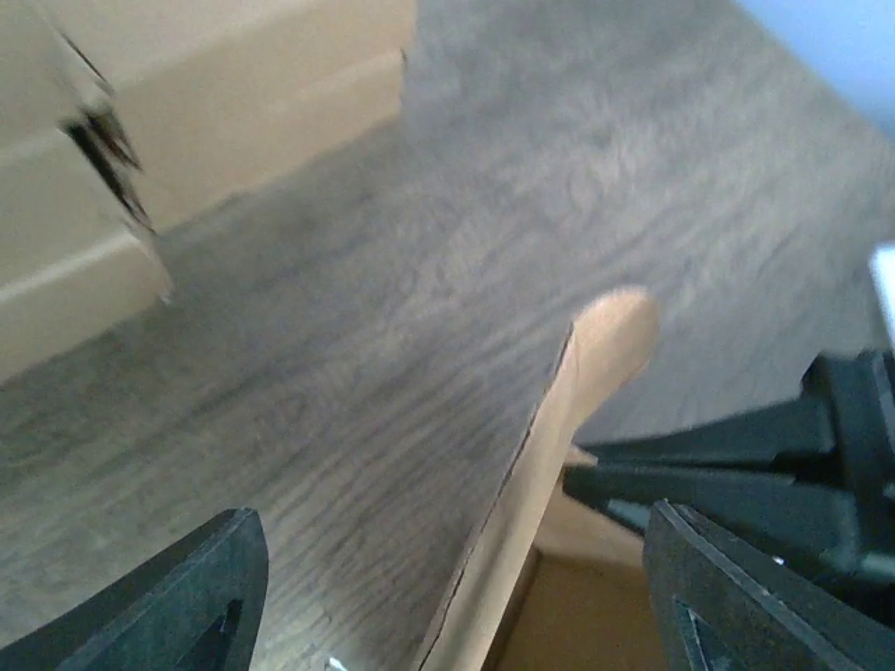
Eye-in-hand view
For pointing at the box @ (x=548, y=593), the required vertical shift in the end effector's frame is down.
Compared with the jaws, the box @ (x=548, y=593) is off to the right.
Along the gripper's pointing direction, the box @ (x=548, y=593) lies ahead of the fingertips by 0.128 m.
